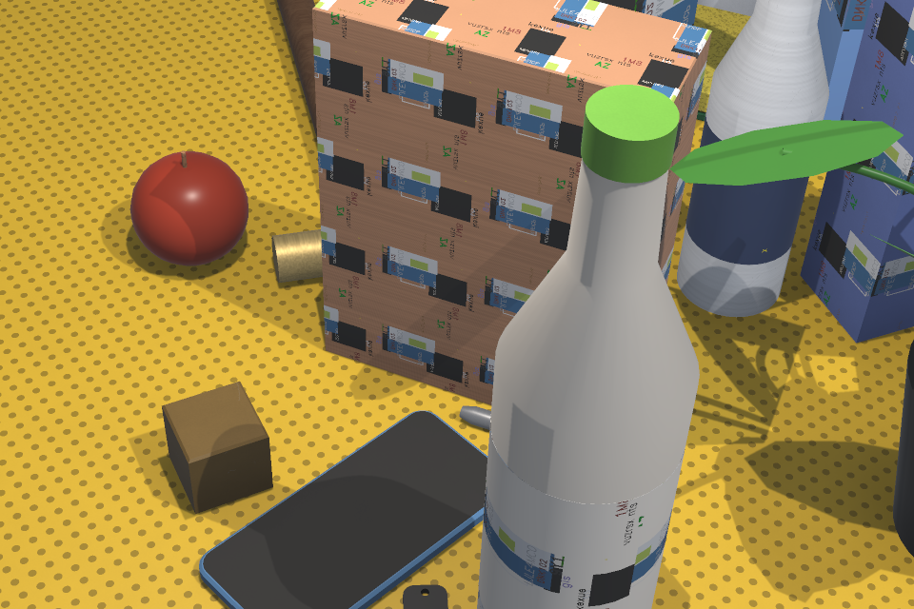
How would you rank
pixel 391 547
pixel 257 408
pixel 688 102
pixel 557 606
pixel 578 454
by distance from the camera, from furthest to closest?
1. pixel 257 408
2. pixel 391 547
3. pixel 688 102
4. pixel 557 606
5. pixel 578 454

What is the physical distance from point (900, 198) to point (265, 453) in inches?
13.56

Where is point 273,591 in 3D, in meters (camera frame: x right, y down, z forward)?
(-0.085, 0.133, 0.691)

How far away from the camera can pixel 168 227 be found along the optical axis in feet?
2.696

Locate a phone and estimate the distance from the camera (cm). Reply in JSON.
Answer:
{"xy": [356, 523], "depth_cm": 72.1}

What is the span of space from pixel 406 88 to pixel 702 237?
225mm

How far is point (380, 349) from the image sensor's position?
2.614 feet

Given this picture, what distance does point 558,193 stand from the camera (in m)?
0.678

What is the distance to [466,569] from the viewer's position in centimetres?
71.4

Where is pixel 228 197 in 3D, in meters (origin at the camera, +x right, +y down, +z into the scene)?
(-0.127, -0.059, 0.831)

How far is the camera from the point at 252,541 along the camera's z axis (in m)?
0.711

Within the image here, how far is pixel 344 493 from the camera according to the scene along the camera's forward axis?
734 millimetres

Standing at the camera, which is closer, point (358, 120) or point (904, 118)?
point (358, 120)

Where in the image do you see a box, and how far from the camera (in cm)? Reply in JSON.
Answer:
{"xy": [467, 163], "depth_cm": 68.8}

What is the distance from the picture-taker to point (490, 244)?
2.345ft

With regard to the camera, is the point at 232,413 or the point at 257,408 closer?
the point at 232,413

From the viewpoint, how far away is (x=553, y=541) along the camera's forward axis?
57.3 centimetres

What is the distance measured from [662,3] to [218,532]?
0.386 meters

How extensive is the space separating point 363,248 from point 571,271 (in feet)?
0.828
